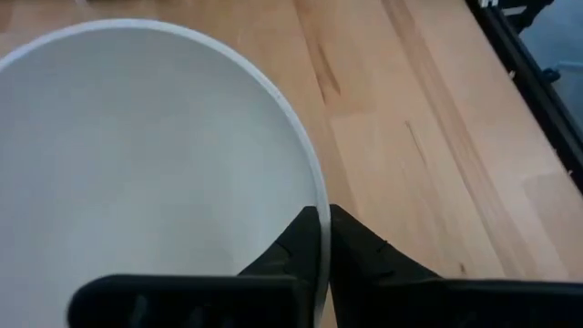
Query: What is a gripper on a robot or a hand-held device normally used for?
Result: A gripper is normally used for grasping, holding and moving objects.
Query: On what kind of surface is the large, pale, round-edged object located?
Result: On a wooden surface.
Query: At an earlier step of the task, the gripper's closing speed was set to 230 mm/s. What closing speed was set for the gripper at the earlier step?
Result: 230 mm/s.
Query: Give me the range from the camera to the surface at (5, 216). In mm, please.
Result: 117 mm.
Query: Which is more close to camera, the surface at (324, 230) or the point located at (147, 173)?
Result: The surface at (324, 230).
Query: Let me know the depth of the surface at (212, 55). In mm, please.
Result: 104 mm.
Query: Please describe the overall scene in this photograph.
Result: The photograph shows a large, pale object with a curved rim on the left, in front of a light wooden surface with visible grain. Dark gripper parts appear along the bottom edge. A dark strip is visible beyond the wood in the upper right corner.
